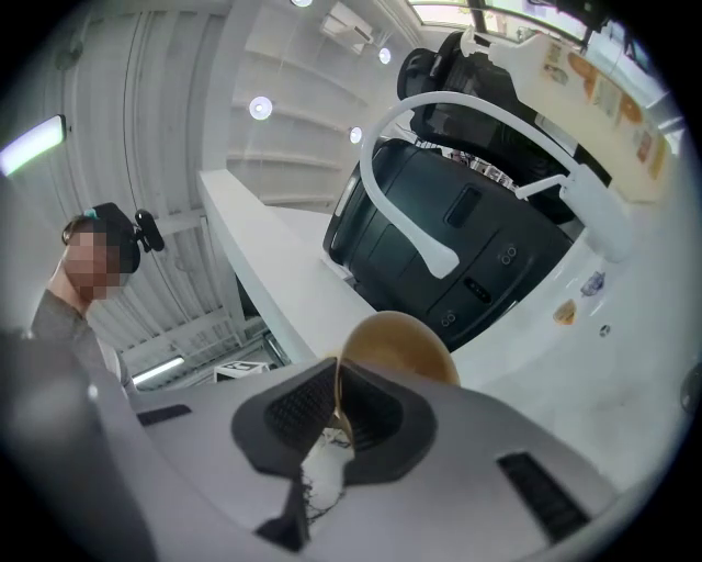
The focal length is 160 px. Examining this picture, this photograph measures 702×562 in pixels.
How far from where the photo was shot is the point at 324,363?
101 mm

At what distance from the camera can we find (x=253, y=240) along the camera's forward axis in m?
0.558

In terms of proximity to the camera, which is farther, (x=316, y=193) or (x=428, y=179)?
(x=316, y=193)

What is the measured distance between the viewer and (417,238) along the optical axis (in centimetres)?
15.3

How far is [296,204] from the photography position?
466.2 cm

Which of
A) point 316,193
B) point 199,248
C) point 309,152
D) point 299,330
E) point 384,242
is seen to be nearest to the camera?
point 299,330

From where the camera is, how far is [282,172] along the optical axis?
3.692 metres

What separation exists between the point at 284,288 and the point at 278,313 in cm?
7.4

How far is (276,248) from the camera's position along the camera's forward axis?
1.865ft

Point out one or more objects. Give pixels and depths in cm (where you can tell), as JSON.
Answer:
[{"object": "white faucet", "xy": [493, 107]}, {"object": "large black machine", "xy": [461, 247], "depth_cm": 36.8}]

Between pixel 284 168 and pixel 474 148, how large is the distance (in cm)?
451.4

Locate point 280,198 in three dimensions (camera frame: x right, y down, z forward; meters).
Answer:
(-1.720, -2.289, 4.170)

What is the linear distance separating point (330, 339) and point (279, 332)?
185 mm

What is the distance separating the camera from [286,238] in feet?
2.082

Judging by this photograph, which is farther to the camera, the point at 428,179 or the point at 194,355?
the point at 194,355

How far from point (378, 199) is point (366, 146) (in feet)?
0.257

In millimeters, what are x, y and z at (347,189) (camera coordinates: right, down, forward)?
(14, -280, 471)

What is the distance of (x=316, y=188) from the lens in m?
4.731
